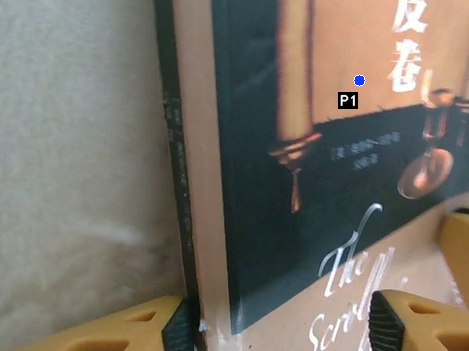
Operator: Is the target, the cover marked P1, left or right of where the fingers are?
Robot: right
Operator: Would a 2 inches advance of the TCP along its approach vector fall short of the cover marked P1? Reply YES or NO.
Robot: NO
